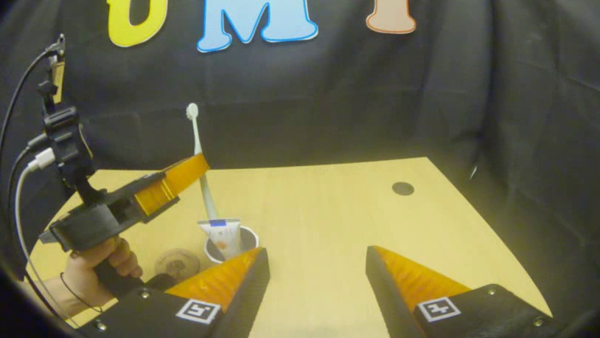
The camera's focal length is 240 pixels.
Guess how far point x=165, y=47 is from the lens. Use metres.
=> Depth: 0.575m.
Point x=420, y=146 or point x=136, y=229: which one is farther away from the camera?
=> Point x=420, y=146 is the more distant one.
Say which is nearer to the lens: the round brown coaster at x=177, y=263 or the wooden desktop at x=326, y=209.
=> the round brown coaster
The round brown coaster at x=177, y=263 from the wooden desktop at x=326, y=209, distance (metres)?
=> Just about 0.334m.
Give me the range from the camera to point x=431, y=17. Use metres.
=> About 0.471m from the camera.
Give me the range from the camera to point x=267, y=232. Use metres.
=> Estimated at 0.451m.
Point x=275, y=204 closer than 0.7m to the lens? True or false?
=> true
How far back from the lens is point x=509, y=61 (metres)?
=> It's about 0.406m away.
